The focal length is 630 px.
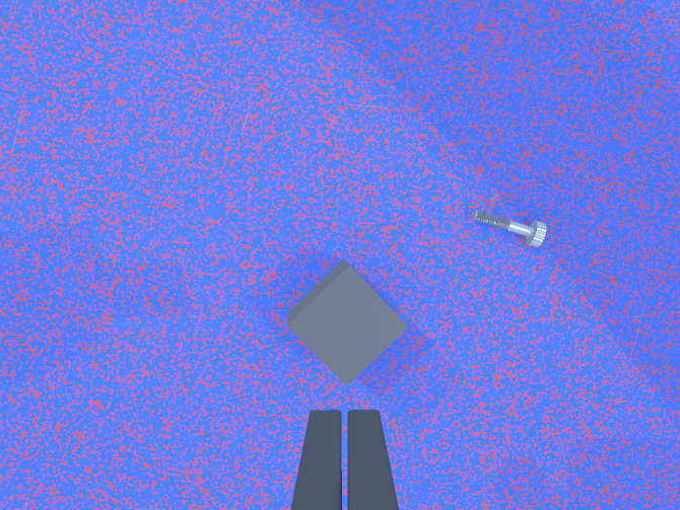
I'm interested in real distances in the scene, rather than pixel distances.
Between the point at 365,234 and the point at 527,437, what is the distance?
4.10 inches

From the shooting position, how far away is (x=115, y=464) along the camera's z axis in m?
0.241

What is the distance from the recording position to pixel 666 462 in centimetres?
25.5

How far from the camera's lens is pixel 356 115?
23.7cm

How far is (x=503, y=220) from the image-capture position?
9.35 inches

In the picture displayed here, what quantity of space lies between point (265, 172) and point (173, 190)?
0.035 meters

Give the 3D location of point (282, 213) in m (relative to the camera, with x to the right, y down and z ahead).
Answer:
(-0.022, -0.016, 0.238)

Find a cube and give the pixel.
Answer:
(345,322)

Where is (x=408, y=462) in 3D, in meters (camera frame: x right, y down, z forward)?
(0.027, 0.082, 0.248)

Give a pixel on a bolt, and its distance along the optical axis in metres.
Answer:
(530, 231), 0.238 metres

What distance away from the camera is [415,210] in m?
0.241

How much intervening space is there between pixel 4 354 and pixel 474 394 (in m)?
0.179

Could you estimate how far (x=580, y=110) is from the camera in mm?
243

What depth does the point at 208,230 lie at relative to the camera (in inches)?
9.33

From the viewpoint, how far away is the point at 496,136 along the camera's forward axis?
24.1 centimetres

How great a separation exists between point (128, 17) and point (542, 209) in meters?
0.171
